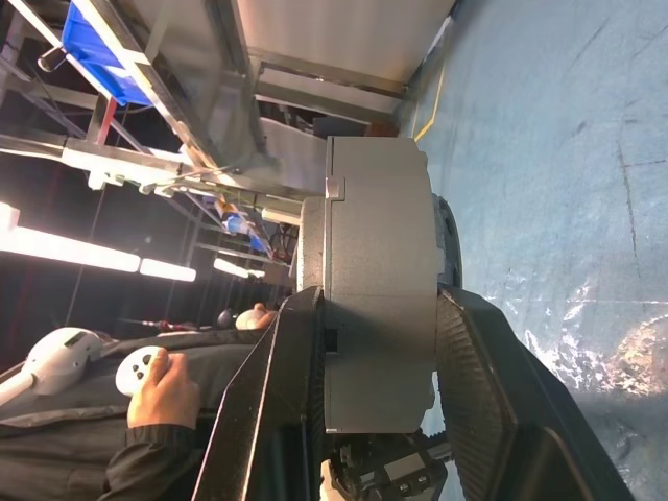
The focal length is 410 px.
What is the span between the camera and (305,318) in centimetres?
7.9

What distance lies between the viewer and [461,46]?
0.652 metres

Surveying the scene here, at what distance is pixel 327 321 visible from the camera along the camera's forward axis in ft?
0.298

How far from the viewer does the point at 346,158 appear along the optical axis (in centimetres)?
11.0

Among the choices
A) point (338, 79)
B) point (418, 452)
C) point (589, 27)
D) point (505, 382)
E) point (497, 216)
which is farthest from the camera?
point (338, 79)

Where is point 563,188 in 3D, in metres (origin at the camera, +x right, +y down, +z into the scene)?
(0.165, -0.043, 0.283)

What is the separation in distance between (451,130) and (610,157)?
0.378 meters

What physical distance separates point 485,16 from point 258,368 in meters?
0.647

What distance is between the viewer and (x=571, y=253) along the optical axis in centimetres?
25.7

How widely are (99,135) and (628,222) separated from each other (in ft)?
3.296

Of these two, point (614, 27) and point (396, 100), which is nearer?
point (614, 27)

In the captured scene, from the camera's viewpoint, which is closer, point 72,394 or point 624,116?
point 624,116

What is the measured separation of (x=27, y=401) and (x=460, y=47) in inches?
37.80

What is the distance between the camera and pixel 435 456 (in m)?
0.193

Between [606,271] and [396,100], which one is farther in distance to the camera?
[396,100]

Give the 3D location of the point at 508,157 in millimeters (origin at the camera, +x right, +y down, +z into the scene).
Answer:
(173, -88, 385)

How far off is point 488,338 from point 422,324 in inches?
0.81

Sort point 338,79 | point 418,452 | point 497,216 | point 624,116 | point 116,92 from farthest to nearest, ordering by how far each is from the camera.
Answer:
point 338,79 → point 116,92 → point 497,216 → point 624,116 → point 418,452

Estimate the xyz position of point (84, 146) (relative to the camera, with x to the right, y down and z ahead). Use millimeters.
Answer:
(-535, -228, 901)

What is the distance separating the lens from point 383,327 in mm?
91

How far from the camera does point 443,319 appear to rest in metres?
0.086

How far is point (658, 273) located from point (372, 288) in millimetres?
177

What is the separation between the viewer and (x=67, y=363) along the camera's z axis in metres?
0.748
